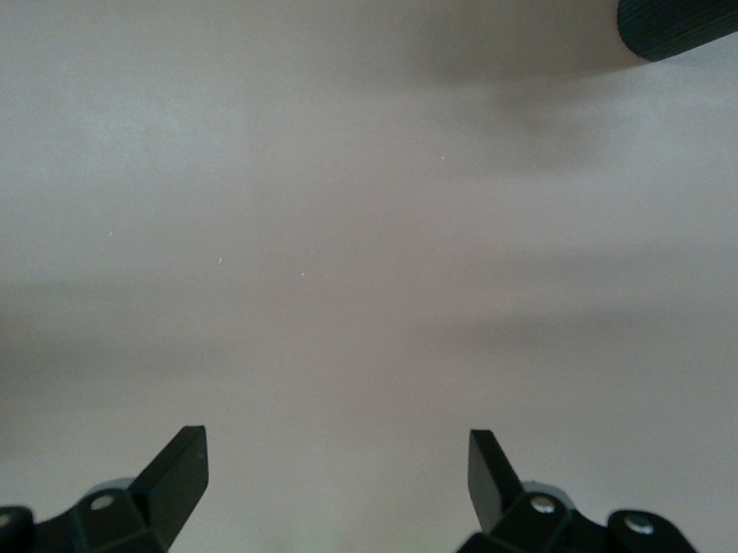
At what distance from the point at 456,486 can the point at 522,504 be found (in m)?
0.55

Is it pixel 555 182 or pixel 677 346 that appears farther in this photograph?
pixel 677 346

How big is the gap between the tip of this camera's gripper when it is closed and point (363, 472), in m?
0.48

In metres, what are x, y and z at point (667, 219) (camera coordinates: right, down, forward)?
(0.346, -0.069, 0.518)

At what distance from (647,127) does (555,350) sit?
279 mm

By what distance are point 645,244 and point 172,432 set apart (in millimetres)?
638

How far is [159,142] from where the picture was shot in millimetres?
498

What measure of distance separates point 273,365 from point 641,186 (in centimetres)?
48.8

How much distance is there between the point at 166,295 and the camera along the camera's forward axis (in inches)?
21.26

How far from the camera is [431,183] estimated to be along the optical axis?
0.51 meters

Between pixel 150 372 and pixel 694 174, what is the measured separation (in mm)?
697

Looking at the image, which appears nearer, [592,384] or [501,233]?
[501,233]

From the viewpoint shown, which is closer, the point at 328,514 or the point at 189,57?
the point at 189,57

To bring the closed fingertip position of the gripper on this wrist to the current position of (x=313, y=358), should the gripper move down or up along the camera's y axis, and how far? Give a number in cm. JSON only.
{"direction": "down", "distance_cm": 4.1}

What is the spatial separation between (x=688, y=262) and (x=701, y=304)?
59 mm

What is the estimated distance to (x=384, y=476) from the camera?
60.0 cm

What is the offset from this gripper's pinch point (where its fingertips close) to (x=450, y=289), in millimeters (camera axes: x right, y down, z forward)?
(105, -46, 375)

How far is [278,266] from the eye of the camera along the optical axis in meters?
0.53

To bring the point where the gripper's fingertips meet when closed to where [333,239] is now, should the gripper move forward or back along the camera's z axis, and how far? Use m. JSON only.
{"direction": "forward", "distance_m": 0.360}

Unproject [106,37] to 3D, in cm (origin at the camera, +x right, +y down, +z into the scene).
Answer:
(-28.4, -25.8, 47.3)

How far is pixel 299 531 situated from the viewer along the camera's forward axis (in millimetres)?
621

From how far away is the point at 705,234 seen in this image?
1.713 feet

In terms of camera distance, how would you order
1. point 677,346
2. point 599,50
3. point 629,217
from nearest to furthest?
point 599,50, point 629,217, point 677,346

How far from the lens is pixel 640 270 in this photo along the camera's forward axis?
0.53 metres

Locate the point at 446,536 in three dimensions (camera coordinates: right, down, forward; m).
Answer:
(0.105, 0.363, 0.623)

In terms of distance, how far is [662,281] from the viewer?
53.6 centimetres

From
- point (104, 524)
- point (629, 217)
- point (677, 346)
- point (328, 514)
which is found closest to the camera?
point (104, 524)
